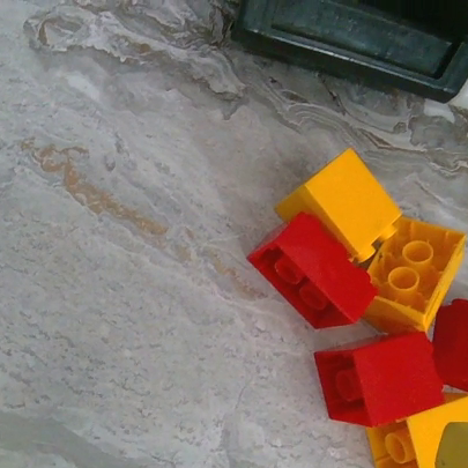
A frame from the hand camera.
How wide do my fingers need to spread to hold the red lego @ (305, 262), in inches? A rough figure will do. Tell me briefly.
2 inches or so.
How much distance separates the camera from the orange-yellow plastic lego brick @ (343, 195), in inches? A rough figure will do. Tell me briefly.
That's 8 inches.
